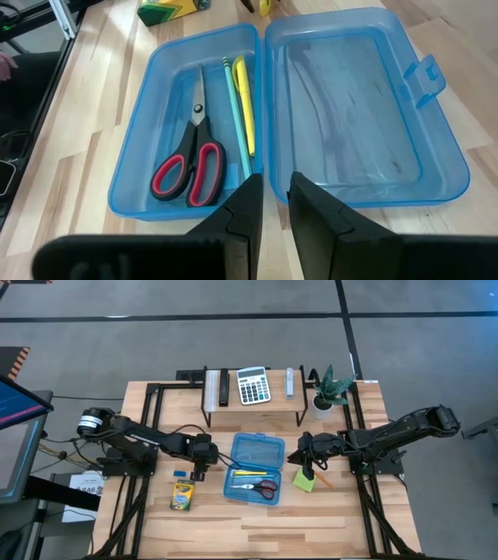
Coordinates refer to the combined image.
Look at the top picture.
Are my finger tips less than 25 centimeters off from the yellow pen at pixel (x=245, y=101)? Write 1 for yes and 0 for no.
1
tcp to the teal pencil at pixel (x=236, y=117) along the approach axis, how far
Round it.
Approximately 16 centimeters.
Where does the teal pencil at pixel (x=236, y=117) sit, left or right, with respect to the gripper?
Left.
